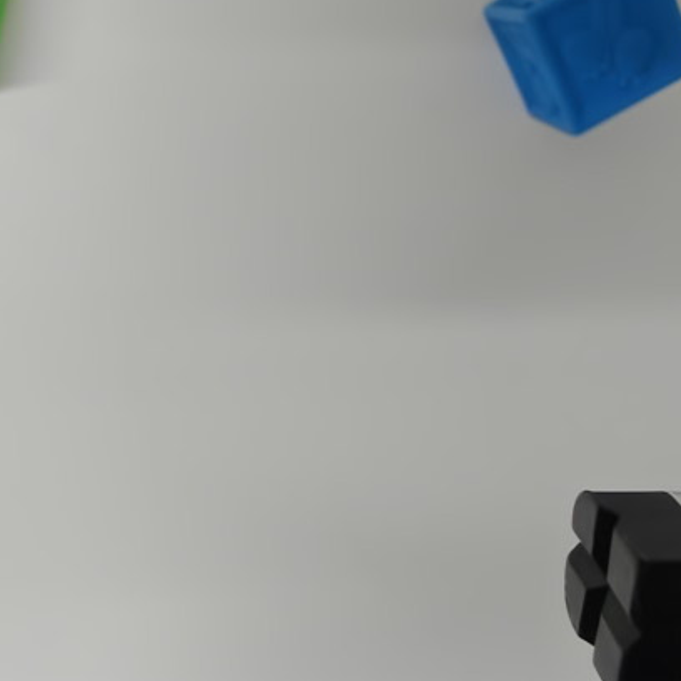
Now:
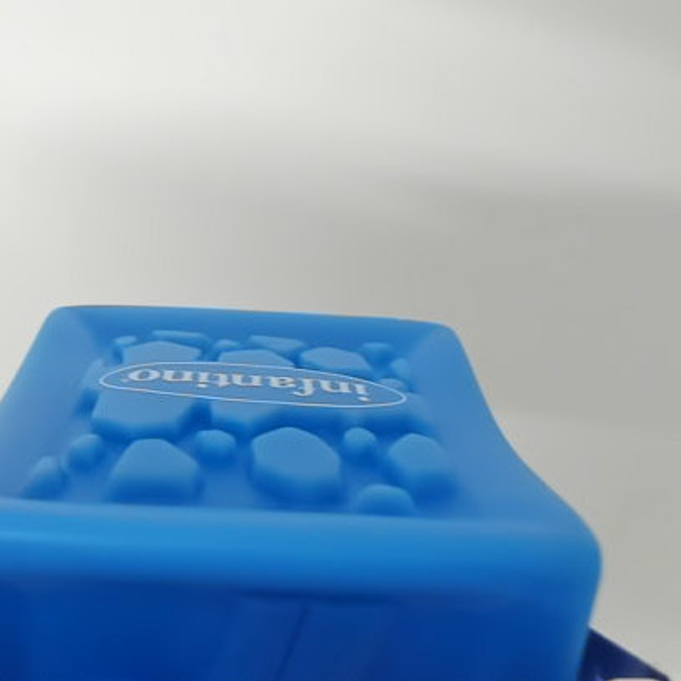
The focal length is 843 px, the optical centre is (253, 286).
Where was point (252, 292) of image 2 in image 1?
[365, 23]
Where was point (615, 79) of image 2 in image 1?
out of view
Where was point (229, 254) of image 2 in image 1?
[347, 4]
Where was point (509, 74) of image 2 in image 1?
out of view
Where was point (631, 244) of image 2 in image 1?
out of view
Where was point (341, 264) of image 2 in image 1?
out of view
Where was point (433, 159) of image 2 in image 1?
out of view
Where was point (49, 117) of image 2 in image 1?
out of view
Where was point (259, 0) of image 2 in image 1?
out of view
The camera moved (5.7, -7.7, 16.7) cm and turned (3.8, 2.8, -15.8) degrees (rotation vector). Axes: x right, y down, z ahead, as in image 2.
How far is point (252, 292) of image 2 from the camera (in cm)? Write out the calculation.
Same point in image 1: (365, 23)
Lens distortion: small
Without the rotation = (365, 23) rotated by (-3.8, -2.8, 15.8) degrees = (380, 118)
Parallax in y = 118 - 292 = -174 px
Pixels from centre = 118 - 286 = -168 px
Depth = (focal length * move down - pixels from centre * move ahead) / parallax = (843 * (-7.7) - (-168) * 16.7) / (-174) = (-6491.1 - (-2805.6)) / (-174) = -3685.5 / (-174) = 21.2 cm
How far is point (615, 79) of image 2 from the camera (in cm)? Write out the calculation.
Same point in image 1: out of view, so can't triangulate
Estimated depth ≈ 19.8 cm
